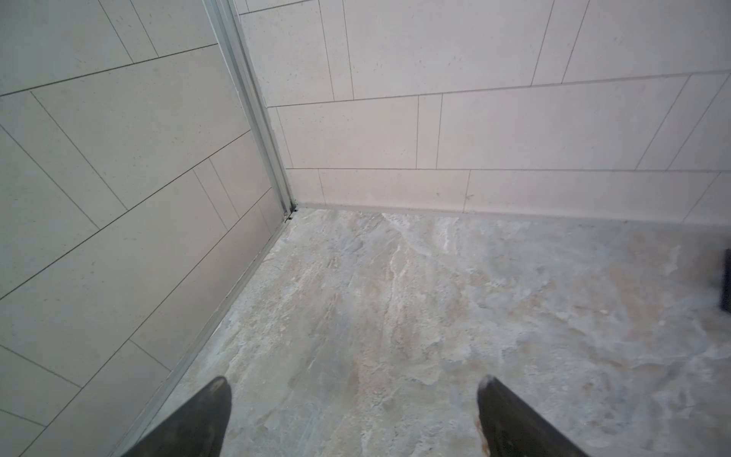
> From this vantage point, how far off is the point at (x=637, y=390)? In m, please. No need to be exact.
That's 0.26 metres.
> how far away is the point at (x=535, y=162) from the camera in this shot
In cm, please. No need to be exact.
The depth is 43 centimetres.
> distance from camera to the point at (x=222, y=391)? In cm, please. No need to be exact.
The point at (x=222, y=391) sits about 9 centimetres away.
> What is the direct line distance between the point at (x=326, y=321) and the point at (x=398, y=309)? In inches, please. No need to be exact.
About 4 inches apart.
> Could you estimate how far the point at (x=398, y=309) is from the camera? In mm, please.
About 361 millimetres.
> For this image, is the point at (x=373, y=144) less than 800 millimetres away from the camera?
yes
